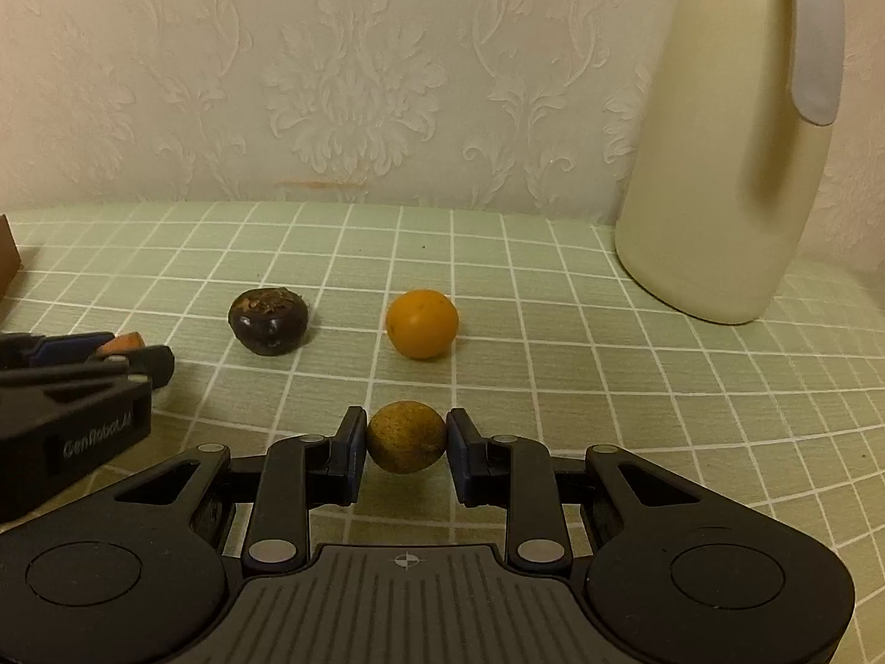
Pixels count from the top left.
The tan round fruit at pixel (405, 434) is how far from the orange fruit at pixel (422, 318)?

83 millimeters.

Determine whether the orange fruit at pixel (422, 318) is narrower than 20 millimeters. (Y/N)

N.

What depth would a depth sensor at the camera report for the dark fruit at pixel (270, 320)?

211 millimeters.

